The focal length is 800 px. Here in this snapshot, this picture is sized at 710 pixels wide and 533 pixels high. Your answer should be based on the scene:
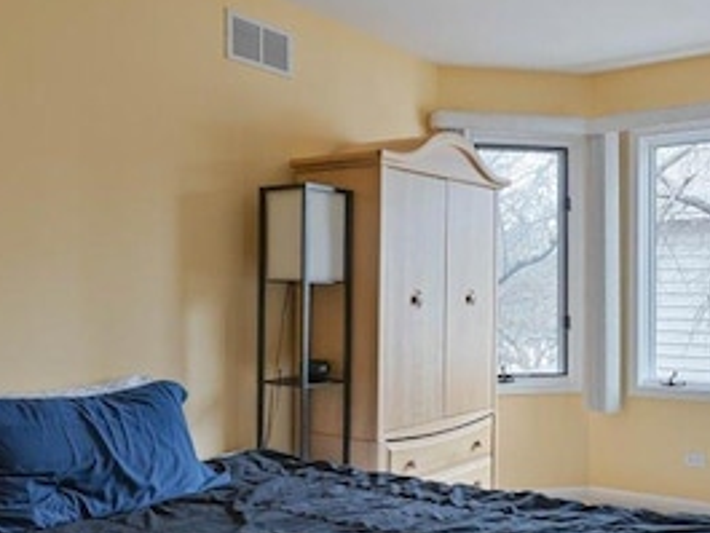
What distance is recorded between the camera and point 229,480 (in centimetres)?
285

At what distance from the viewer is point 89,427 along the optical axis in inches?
103

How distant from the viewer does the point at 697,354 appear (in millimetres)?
4377

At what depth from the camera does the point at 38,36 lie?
120 inches

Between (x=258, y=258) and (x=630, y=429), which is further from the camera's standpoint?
(x=630, y=429)

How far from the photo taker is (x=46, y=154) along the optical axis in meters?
3.04

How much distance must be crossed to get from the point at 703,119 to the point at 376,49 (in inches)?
71.5

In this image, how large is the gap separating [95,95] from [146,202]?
0.41 m

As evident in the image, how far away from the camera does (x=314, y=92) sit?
13.2ft

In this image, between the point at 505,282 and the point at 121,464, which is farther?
the point at 505,282

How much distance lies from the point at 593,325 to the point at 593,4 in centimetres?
179

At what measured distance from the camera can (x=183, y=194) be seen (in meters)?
3.45

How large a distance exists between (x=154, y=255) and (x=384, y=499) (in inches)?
55.7

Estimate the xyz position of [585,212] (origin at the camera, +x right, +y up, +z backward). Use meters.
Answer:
(1.37, 0.32, -4.64)

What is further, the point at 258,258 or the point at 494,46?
the point at 494,46

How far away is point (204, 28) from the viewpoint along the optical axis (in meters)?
3.57

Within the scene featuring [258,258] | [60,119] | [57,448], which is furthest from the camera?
[258,258]

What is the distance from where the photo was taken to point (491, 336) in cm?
407

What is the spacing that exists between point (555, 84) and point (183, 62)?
2322 mm

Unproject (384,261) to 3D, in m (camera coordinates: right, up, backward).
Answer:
(0.14, 0.02, -3.49)

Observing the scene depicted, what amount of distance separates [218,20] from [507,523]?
2.49m

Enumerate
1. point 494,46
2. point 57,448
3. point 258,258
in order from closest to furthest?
1. point 57,448
2. point 258,258
3. point 494,46

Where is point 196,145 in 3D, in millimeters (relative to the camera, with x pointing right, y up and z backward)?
(-614, 481, -3502)
